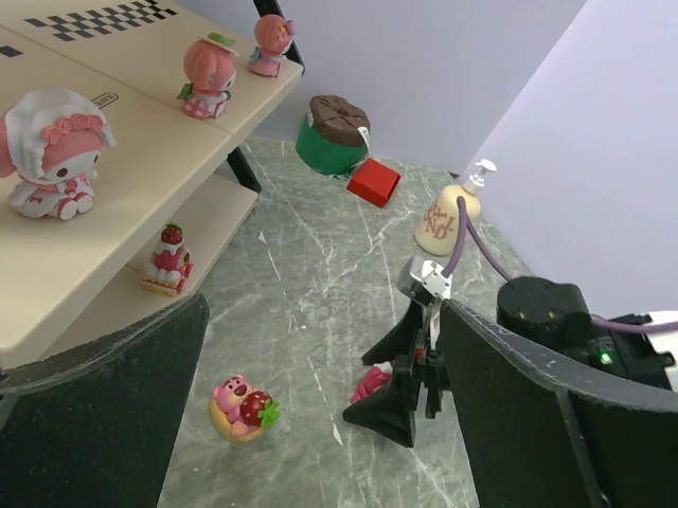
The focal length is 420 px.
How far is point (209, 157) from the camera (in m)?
0.304
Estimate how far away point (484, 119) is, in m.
1.006
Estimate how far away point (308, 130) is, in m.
0.787
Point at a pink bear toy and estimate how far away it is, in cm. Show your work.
Pixel: (273, 32)
Edge pixels: (256, 40), (286, 50)
Size in pixels = √((286 − 256)² + (50 − 40)²) = 32 px
Actual size ≈ 3.2 cm
Depth = focal length × actual size ÷ size in pixels = 420 × 3.2 ÷ 32 = 42.0 cm
